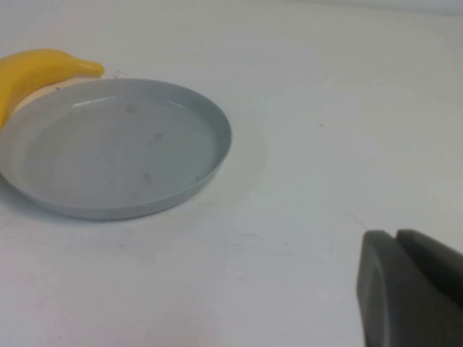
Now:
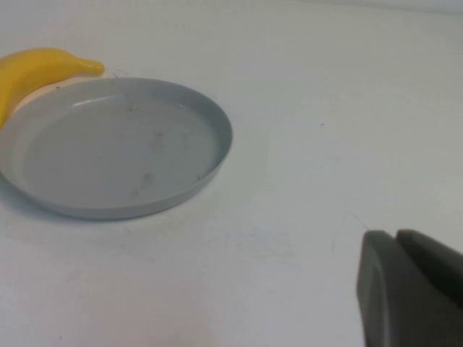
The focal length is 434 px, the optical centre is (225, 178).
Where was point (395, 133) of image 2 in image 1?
[394, 133]
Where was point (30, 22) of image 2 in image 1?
[30, 23]
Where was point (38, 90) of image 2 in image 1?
[38, 91]
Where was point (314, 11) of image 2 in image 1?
[313, 12]
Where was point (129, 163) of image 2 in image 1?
[128, 164]
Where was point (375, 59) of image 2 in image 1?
[373, 60]
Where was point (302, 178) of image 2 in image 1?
[301, 179]
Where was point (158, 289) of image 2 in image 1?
[158, 289]
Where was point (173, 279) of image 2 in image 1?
[172, 279]
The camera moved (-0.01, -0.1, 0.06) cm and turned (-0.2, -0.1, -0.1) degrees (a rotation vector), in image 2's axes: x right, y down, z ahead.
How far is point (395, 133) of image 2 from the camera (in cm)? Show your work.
Same point in image 1: (394, 133)
Lens distortion: small
With the camera's turn undone = (394, 133) rotated by (0.2, 0.1, 0.1) degrees = (395, 132)
Disparity in y = 132 - 133 = -1 px, too small to triangulate
Depth by eye: about 41.4 cm
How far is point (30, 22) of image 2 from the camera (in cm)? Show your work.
Same point in image 1: (30, 23)
Lens distortion: small
With the camera's turn undone = (30, 23) rotated by (0.2, 0.1, 0.1) degrees = (31, 21)
Disparity in x = 31 - 30 = 1 px, too small to triangulate
Depth by eye: about 52.6 cm
